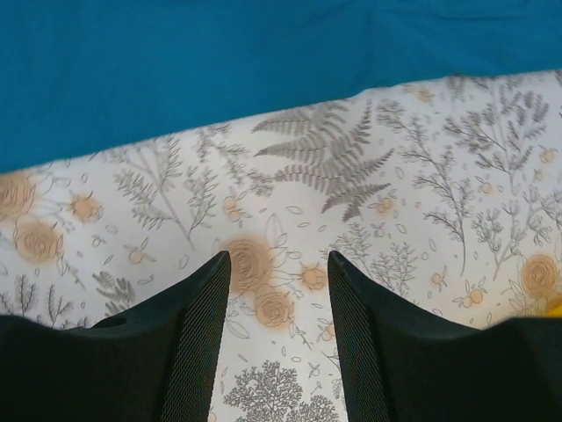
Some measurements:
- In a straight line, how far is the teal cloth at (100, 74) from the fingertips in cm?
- Roughly 18.7 cm.
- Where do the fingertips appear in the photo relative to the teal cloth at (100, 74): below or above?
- Below.
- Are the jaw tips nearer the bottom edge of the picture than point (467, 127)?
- Yes.
